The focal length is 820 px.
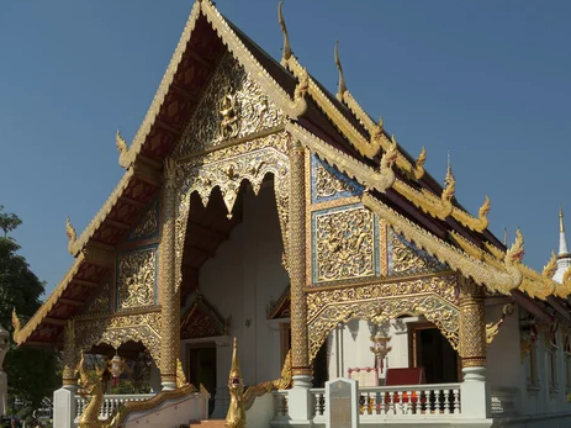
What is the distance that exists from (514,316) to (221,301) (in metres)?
6.55

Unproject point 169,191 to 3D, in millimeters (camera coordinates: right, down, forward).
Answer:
(-2067, -396, 14711)

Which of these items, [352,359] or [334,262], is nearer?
[334,262]

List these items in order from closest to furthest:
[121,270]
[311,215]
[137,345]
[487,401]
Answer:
[487,401] < [311,215] < [121,270] < [137,345]

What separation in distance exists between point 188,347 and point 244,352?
1629 millimetres

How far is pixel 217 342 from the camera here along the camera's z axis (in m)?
16.8

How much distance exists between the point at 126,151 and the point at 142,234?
5.19ft

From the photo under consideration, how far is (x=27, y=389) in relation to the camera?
2039cm

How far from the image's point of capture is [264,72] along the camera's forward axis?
13.4 m

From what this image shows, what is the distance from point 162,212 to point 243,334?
3.27 m

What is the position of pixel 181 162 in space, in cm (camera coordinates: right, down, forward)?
(-185, -93, 1475)

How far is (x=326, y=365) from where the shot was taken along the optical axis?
620 inches

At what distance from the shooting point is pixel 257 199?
56.5ft

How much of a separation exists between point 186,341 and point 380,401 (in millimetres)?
6317

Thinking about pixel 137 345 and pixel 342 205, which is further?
pixel 137 345

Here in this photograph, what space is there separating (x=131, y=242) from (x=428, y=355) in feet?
19.1

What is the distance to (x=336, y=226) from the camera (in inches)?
491

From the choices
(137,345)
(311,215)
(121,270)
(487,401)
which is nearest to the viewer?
(487,401)

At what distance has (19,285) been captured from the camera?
20.2 metres

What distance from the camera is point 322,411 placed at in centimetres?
1239

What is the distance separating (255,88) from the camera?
1389 cm

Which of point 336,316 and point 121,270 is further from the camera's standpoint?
point 121,270

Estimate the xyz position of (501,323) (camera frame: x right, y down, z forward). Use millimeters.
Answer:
(3082, 1567, 11652)
